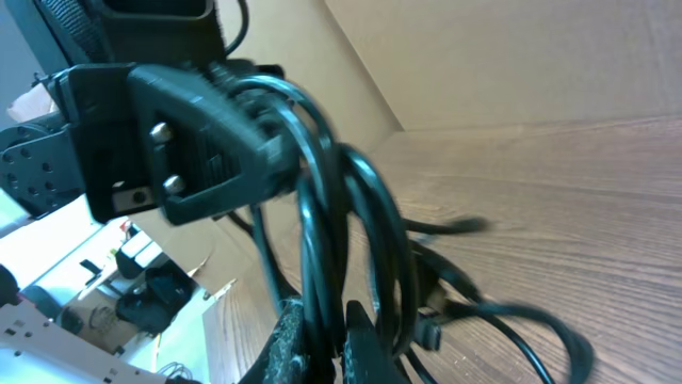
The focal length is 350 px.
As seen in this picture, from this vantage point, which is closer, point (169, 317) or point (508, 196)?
point (508, 196)

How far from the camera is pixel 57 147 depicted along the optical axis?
203 mm

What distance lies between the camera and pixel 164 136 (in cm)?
12.7

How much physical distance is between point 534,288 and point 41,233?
13.216ft

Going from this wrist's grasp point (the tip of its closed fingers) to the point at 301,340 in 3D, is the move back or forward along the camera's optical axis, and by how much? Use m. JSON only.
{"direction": "back", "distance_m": 0.025}

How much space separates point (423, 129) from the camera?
100.3 centimetres

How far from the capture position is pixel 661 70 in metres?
0.468

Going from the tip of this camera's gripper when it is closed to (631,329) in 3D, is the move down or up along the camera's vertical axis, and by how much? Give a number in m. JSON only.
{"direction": "down", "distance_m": 0.097}

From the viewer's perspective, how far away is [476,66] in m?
0.699

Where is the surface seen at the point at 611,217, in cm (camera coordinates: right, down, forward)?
(34.1, 3.3, 42.9)

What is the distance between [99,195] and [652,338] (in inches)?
17.29

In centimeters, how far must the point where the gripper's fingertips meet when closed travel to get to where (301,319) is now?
2.0

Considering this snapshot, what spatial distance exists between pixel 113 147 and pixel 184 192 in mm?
38

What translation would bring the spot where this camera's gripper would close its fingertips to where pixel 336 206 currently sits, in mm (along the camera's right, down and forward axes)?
(0, -31, -6)

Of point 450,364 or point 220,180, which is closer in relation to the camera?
point 220,180

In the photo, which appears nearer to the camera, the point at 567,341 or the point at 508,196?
the point at 567,341

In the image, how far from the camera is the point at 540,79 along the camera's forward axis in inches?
24.02

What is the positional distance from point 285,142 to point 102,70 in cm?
8.2

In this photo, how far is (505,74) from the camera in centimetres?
65.9

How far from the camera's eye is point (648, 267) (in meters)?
0.359

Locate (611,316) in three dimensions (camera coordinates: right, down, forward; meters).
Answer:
(0.274, 0.126, 0.344)

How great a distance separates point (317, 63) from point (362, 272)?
649 millimetres

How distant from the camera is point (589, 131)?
572mm

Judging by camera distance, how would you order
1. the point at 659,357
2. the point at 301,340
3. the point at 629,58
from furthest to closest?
the point at 629,58 > the point at 659,357 > the point at 301,340

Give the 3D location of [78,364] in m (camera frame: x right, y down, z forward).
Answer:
(-0.272, 0.182, 0.359)

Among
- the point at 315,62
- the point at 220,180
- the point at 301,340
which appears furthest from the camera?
the point at 315,62

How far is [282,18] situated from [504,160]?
710 millimetres
